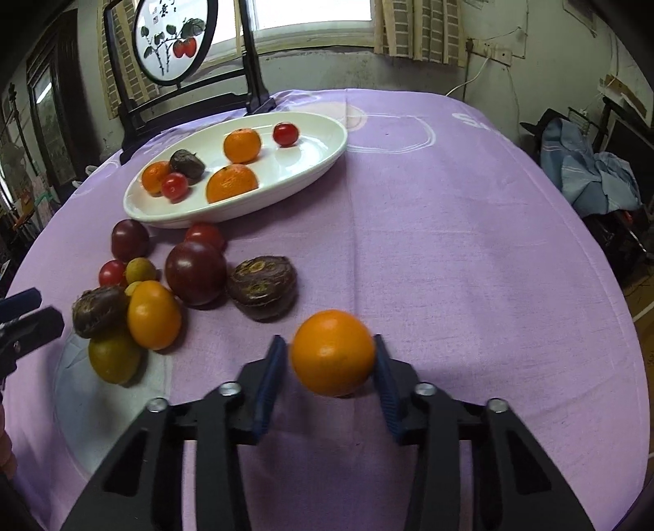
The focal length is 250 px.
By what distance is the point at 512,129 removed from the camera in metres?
0.789

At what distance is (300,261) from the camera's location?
166 mm

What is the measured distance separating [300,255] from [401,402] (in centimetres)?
12.0

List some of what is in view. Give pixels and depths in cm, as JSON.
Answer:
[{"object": "small orange", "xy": [333, 352], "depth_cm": 9.4}]

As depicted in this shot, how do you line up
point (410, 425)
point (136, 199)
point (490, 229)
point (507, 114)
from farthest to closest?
point (507, 114) > point (136, 199) > point (490, 229) > point (410, 425)

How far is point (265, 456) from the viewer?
0.308 ft

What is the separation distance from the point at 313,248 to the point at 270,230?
0.134ft

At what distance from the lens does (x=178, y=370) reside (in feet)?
0.399

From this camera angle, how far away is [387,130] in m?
0.286

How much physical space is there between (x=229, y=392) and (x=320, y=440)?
5.3 cm

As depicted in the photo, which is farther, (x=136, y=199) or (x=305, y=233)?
(x=136, y=199)

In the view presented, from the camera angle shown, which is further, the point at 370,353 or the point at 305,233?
the point at 305,233

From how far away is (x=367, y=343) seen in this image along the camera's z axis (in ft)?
0.329

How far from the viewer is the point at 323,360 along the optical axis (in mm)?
93

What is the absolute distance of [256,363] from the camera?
9.5 centimetres

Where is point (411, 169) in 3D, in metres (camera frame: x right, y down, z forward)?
(0.082, -0.107, 0.223)

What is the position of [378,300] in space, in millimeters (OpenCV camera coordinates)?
(29, 13, 142)

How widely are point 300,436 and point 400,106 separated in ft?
1.542
